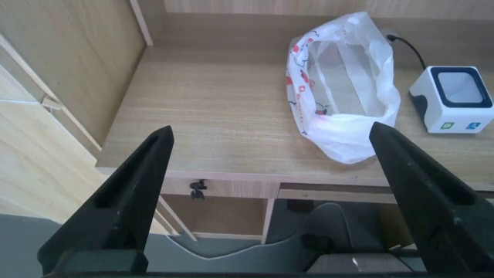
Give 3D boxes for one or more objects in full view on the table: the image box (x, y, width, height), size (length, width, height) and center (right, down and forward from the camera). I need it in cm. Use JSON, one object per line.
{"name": "white plastic bag", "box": [286, 12, 115, 152], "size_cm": [35.7, 20.6, 9.6], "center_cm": [18.0, -12.2, 49.2]}

